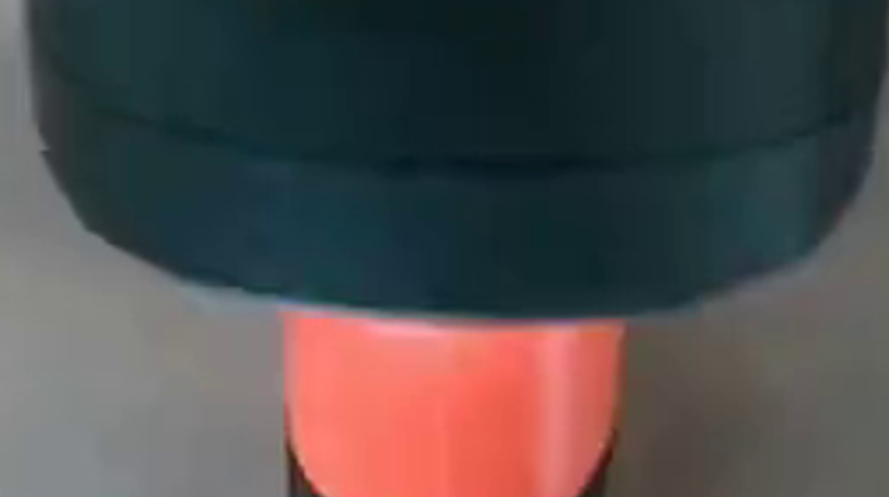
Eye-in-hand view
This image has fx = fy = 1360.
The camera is 18 cm above the table.
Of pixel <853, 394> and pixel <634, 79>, pixel <634, 79> is higher.
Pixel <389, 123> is 10 cm above the table.
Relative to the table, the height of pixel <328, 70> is 10 cm.
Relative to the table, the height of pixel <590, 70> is 10 cm.
